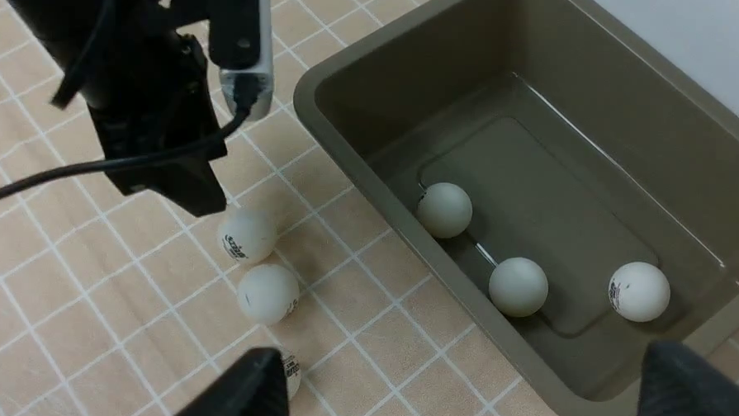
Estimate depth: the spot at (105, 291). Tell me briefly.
About 537 millimetres from the camera.
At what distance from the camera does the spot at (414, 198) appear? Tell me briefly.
The spot at (414, 198) sits about 562 millimetres away.
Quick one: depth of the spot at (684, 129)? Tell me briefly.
499 millimetres.
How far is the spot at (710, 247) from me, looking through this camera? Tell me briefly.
Approximately 524 millimetres.
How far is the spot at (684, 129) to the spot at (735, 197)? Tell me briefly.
roughly 57 millimetres
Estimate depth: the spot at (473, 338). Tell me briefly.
The camera is 504 millimetres from the spot at (473, 338).
